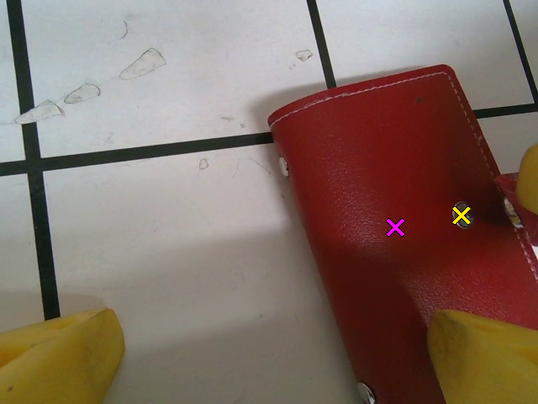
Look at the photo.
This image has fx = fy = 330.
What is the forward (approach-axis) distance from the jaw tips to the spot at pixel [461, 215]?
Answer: Approx. 2.4 cm.
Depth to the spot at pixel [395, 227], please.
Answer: Approx. 10.0 cm.
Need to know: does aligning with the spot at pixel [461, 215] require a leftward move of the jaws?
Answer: No.
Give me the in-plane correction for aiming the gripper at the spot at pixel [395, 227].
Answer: Right by 3.7 cm, then up by 2.2 cm.
